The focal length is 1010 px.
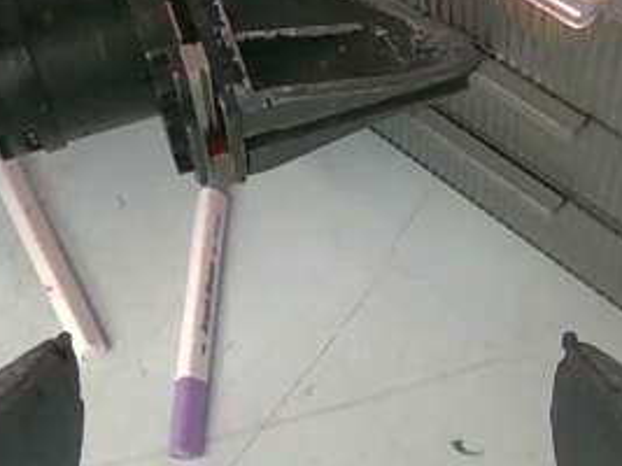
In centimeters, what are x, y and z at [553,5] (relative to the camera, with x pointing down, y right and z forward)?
(-6.1, 6.6, 27.1)

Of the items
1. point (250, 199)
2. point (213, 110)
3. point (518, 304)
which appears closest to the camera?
point (213, 110)

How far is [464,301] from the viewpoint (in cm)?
40.4

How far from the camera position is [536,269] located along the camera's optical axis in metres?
0.406

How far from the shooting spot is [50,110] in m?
0.300

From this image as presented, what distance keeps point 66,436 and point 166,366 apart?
27.5 cm

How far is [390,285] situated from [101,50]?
169mm

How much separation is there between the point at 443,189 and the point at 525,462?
0.399 feet

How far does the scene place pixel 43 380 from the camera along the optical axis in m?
0.127

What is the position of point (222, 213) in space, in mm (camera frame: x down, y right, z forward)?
(-8, -38, 437)

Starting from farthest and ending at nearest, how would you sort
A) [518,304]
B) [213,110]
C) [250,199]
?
[250,199]
[518,304]
[213,110]

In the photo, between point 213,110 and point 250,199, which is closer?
point 213,110

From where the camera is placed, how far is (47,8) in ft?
0.957

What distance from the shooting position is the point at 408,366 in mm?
395

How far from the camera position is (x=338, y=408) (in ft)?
1.284

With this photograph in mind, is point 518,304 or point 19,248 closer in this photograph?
point 518,304

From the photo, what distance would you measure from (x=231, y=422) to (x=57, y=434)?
0.871 ft

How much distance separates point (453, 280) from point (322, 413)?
0.076 metres

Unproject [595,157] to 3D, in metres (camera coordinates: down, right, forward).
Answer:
(-0.023, 0.089, 0.313)

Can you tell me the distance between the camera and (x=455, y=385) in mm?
388

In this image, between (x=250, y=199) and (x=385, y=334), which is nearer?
(x=385, y=334)

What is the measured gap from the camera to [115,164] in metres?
0.462
